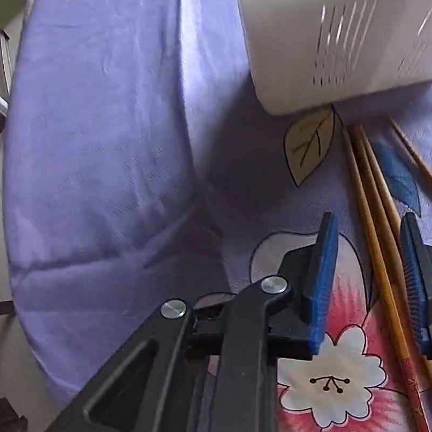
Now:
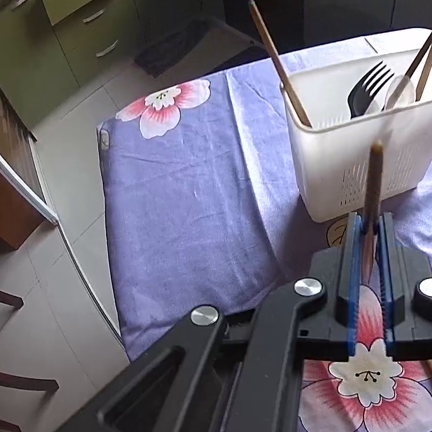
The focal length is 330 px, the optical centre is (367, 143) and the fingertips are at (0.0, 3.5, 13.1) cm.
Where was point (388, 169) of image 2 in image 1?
[407, 31]
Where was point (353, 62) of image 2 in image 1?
out of view
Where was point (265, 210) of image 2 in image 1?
[192, 88]
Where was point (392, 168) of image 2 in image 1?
[414, 31]
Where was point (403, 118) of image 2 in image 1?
out of view
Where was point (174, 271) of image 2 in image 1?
[62, 184]
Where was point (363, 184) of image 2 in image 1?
[355, 55]
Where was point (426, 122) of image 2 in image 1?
out of view
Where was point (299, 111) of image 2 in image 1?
out of view
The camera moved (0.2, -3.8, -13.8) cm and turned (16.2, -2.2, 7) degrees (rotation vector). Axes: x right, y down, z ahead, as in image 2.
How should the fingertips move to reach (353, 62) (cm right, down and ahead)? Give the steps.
In image 1: out of view, so can't triangulate
Estimated depth ≈ 26.3 cm
Right of the camera = (x − centre x) × depth ÷ focal length = (353 − 367) × 26.3 ÷ 330 = -1.1 cm
Down from the camera = (y − centre y) × depth ÷ focal length = (62 − 143) × 26.3 ÷ 330 = -6.5 cm
From the fingertips = (right, down, depth) − fingertips = (-1.1, -6.5, 26.3) − (0.0, 3.5, 13.1) = (-1.1, -10.0, 13.2) cm
Is that point where the fingertips would close? no
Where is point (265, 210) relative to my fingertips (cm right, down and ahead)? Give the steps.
In image 1: (192, 88)
Lens distortion: too large to triangulate
Estimated depth ≈ 33.5 cm
Right of the camera ≈ -10.9 cm
Down from the camera ≈ 7.2 cm
From the fingertips = (right, down, depth) − fingertips = (-10.9, 7.2, 33.5) − (0.0, 3.5, 13.1) = (-10.9, 3.7, 20.4) cm
Is that point where the fingertips would close? no
